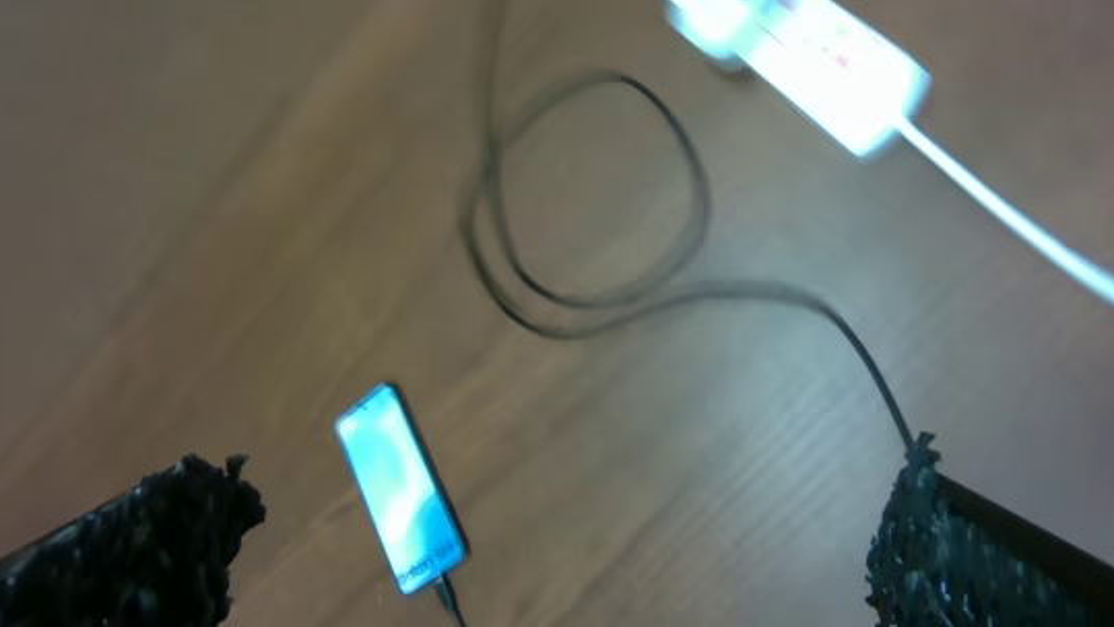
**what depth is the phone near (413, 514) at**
Roughly 545 mm.

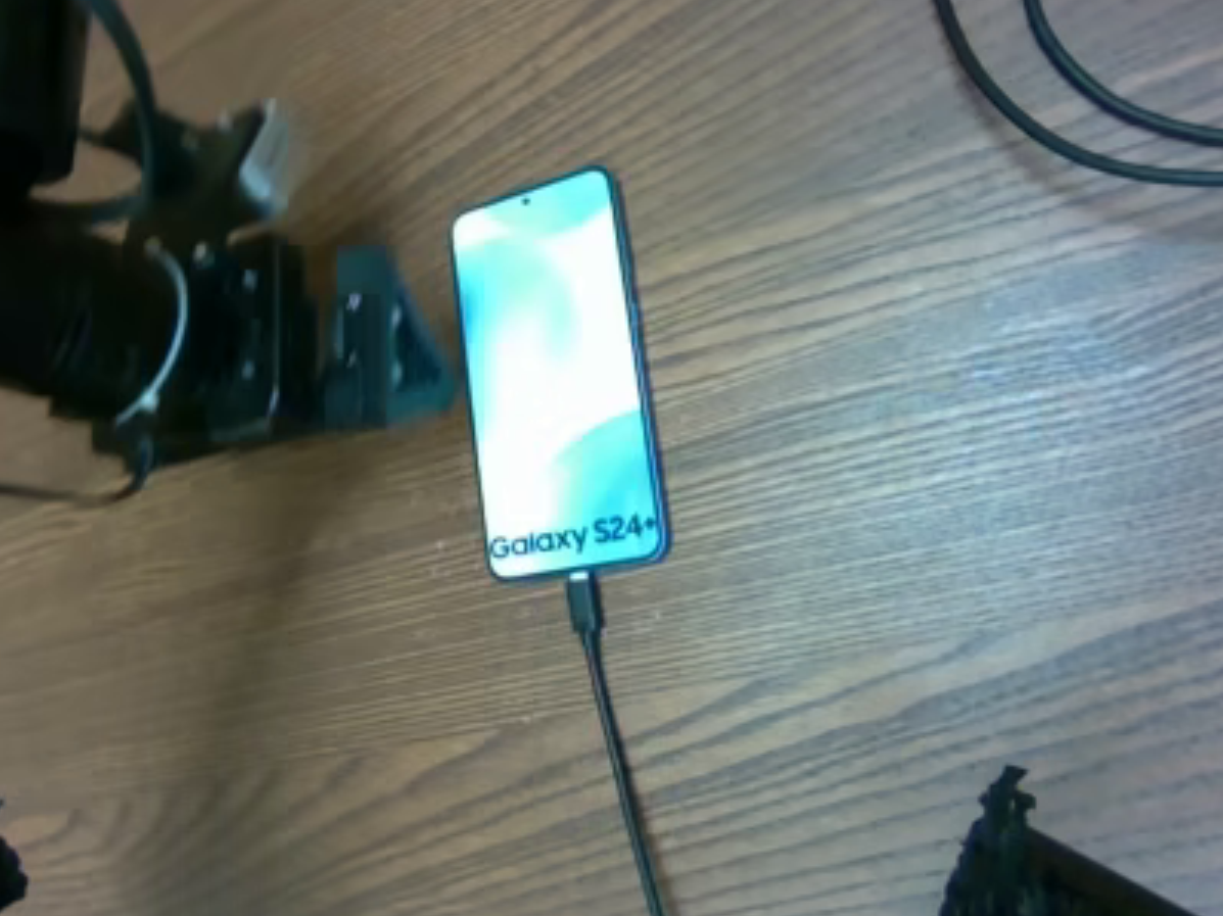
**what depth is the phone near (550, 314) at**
Roughly 401 mm.

